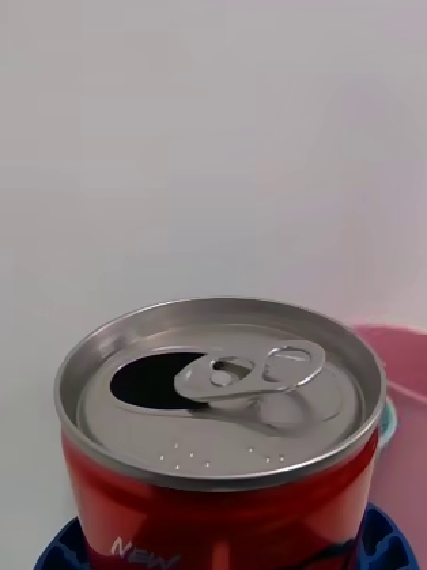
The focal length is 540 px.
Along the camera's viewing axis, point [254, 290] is 41.0 centimetres out.
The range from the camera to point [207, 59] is 33.7 centimetres.
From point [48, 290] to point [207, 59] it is 17.1 centimetres.
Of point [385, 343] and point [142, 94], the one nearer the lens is point [142, 94].
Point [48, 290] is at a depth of 33.4 centimetres.
